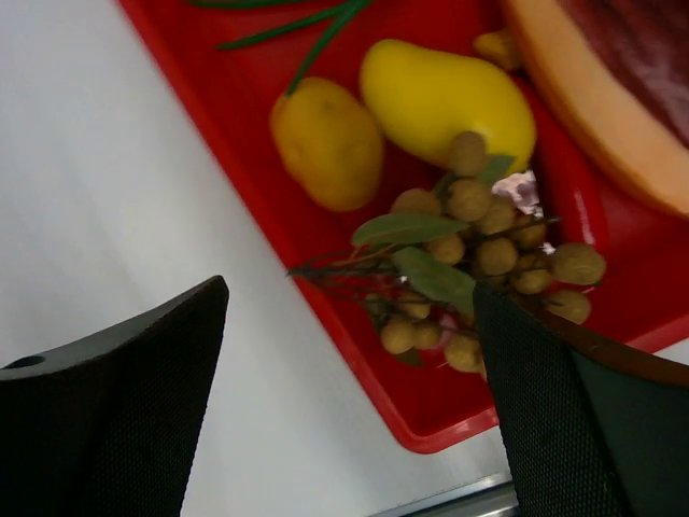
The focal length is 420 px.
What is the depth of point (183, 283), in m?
0.380
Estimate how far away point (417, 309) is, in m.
0.278
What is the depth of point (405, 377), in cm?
28.5
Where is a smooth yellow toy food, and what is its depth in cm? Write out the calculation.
Position in the image: (426, 96)
Opposite edges: (360, 89), (536, 130)
Apparent span = sqrt((536 - 360)^2 + (130 - 89)^2) = 181 px
True span ≈ 11.5 cm
Distance from the camera = focal length * true span / apparent span = 420 * 11.5 / 181 = 26.7 cm
